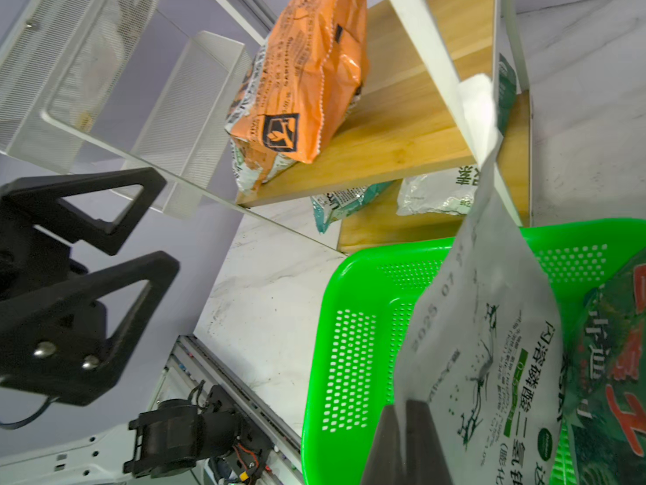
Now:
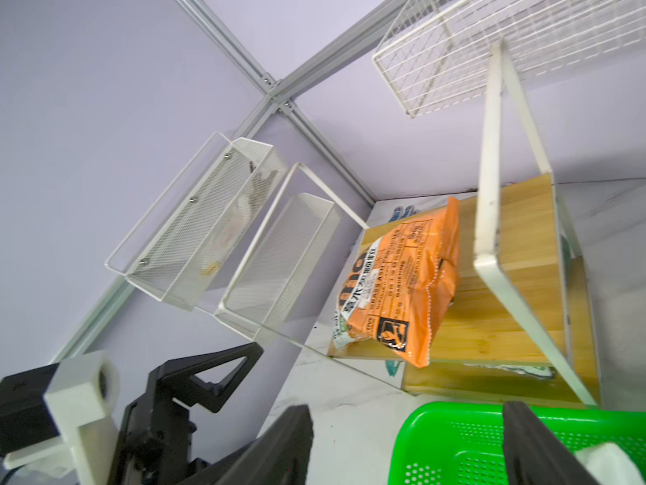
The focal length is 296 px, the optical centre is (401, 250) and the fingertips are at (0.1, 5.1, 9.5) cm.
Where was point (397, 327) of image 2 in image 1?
[286, 124]
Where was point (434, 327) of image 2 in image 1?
[330, 119]
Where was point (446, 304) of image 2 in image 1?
[349, 96]
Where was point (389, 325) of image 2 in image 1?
[277, 124]
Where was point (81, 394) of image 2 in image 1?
out of view
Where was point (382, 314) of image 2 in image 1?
[267, 111]
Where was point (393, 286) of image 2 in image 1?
[280, 74]
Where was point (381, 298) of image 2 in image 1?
[267, 93]
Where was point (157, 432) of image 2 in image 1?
[0, 252]
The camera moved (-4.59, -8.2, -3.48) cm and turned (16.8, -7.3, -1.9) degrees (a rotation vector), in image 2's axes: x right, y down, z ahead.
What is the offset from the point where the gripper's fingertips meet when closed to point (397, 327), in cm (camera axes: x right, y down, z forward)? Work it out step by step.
Same point in image 1: (286, 124)
Lens distortion: small, but non-square pixels can throw off triangulation
Depth ≈ 25.9 cm
Right of the camera ≈ -0.3 cm
Down from the camera ≈ 6.3 cm
From the fingertips = (right, down, depth) − fingertips = (-0.3, 6.3, 25.9) − (0.1, 5.1, 9.5) = (-0.4, 1.2, 16.4) cm
Is that point where the fingertips would close? no
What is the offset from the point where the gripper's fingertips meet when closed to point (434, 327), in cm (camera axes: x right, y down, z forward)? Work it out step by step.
Same point in image 1: (330, 119)
Lens distortion: small, but non-square pixels can throw off triangulation
Depth ≈ 25.3 cm
Right of the camera ≈ 2.8 cm
Down from the camera ≈ 6.1 cm
From the fingertips = (right, down, depth) − fingertips = (2.8, 6.1, 25.3) − (0.1, 5.1, 9.5) = (2.7, 1.0, 15.8) cm
Is that point where the fingertips would close? no
